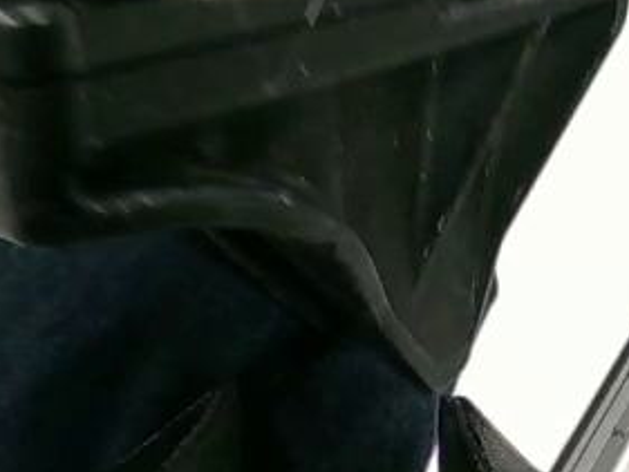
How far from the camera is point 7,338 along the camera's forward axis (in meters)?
0.150

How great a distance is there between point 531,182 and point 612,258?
0.107 meters

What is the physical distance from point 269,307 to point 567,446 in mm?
97

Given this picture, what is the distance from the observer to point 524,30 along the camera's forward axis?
112 millimetres

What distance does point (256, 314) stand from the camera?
16.2 centimetres

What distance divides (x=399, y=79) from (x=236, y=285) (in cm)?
7.2

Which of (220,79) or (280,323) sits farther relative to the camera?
(280,323)

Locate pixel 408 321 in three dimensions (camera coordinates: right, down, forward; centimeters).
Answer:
(1.4, 1.3, 12.8)

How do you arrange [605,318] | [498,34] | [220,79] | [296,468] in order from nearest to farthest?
[220,79] < [498,34] < [296,468] < [605,318]

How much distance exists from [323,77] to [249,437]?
3.65 inches

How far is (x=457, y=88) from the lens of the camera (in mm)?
111

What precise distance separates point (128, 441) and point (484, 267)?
0.068m

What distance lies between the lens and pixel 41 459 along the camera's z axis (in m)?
0.147

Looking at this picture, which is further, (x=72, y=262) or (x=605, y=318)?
(x=605, y=318)

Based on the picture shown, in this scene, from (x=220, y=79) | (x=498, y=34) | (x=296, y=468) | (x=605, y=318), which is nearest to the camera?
(x=220, y=79)

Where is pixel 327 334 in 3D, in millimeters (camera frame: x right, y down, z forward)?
(3, 18, 161)

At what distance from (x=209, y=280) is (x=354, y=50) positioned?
0.088 meters

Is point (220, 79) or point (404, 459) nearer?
point (220, 79)

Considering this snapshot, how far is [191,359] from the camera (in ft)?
0.516

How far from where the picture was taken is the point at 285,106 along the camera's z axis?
8.2cm

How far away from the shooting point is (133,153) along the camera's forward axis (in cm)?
6.6

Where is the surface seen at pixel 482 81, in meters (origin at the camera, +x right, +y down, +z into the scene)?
(0.022, -0.020, 0.113)

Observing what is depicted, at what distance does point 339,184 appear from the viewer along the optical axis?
3.73 inches
